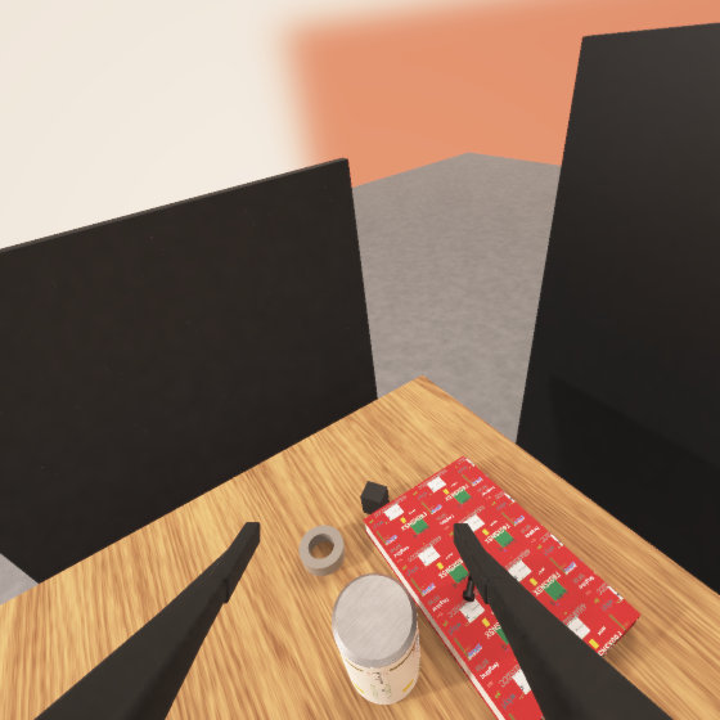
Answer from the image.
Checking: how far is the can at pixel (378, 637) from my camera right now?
13.5 inches
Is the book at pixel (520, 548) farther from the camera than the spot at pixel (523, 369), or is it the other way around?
the spot at pixel (523, 369)
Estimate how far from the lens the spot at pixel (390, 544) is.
19.2 inches
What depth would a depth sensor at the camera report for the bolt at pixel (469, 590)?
16.9 inches
